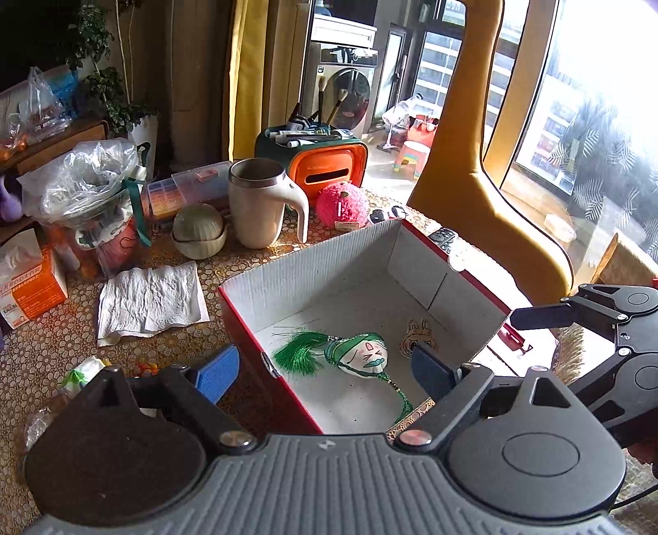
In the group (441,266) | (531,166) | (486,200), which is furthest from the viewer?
(531,166)

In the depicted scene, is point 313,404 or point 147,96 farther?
point 147,96

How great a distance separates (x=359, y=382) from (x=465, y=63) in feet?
2.915

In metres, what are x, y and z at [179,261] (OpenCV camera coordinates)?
(-0.244, -0.020, 0.473)

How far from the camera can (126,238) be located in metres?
0.415

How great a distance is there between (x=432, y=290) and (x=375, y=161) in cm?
201.5

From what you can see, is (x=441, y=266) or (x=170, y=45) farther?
(x=170, y=45)

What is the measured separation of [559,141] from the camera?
5.949 feet

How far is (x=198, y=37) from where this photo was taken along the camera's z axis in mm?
1104

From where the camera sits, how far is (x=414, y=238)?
429 millimetres

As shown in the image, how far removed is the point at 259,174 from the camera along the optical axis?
18.93 inches

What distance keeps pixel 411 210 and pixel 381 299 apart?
0.995 feet

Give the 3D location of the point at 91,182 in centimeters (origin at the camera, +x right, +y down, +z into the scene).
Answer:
(-33.5, -13.1, 33.3)

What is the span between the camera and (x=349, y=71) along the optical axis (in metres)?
1.687

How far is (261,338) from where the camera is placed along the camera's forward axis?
38.9 centimetres

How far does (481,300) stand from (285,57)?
5.051 feet

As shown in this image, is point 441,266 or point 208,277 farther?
point 208,277

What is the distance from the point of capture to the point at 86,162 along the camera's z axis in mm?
322

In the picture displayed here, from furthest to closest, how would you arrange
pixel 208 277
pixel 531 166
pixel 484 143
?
pixel 531 166, pixel 484 143, pixel 208 277

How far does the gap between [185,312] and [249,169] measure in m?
0.249

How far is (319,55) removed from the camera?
4.676 feet

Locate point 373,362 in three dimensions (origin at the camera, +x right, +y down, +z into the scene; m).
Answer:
(0.054, 0.101, 0.336)

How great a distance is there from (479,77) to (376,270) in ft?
2.291
